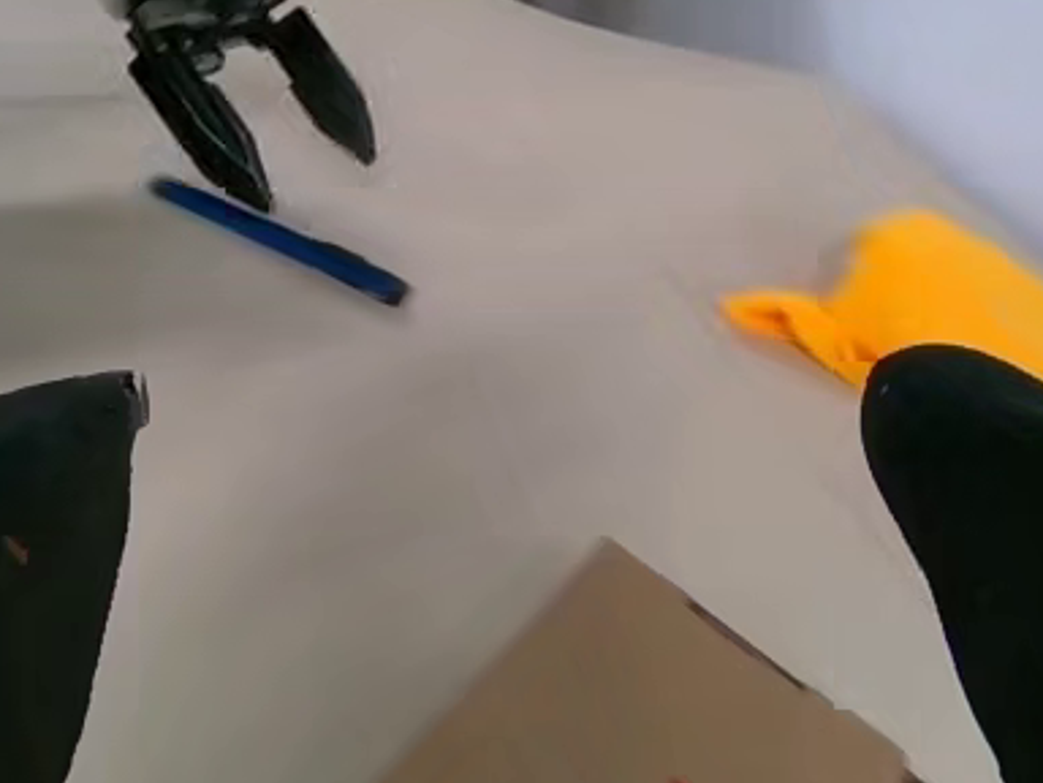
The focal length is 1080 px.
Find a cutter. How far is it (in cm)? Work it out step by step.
Position in the image: (283, 246)
Opposite edges: (155, 179), (407, 295)
Span in pixels = sqrt((407 - 155)^2 + (295 - 179)^2) = 277 px
Real span ≈ 12.7 cm
Distance = focal length * real span / span in pixels = 1080 * 12.7 / 277 = 49.5 cm
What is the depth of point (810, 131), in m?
0.875
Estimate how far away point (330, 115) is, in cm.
45.2
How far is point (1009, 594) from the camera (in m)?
0.080
